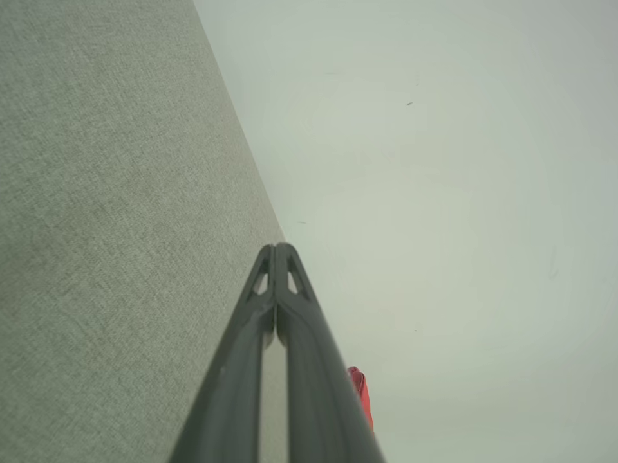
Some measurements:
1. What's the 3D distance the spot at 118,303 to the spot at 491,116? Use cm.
58.4 centimeters
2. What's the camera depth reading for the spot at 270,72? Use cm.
54.1 centimeters
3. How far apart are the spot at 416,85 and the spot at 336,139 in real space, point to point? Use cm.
15.4 centimeters
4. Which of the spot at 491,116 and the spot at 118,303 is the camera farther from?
the spot at 491,116
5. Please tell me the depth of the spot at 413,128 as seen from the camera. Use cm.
55.3 centimeters
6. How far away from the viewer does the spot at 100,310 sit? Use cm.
16.5 centimeters
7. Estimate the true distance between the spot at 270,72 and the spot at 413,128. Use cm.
26.1 centimeters
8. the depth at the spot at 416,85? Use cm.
54.9 centimeters
